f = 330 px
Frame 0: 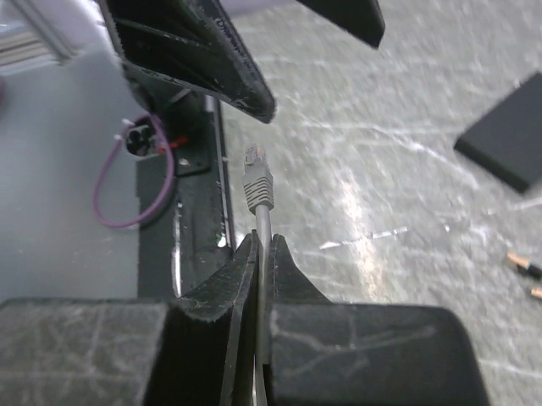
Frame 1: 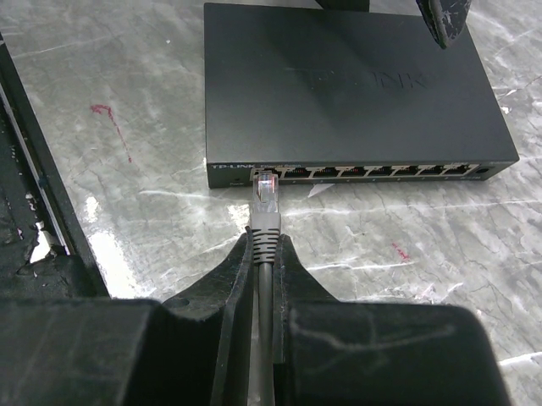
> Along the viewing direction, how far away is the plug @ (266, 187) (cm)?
15.0 centimetres.
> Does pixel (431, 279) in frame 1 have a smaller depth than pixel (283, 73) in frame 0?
Yes.
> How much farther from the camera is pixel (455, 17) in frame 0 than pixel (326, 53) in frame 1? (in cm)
37.8 centimetres.
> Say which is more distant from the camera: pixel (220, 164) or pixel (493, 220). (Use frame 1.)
Pixel (493, 220).
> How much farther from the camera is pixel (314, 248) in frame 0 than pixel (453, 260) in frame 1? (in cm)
23.7 centimetres.
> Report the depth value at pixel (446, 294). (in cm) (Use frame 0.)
36.0 centimetres.
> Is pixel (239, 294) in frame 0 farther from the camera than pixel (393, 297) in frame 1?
No.
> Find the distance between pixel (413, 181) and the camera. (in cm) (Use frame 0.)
42.9 centimetres.
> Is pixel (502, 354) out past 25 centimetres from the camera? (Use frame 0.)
Yes.
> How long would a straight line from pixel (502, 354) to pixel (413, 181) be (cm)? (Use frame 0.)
21.1 centimetres.
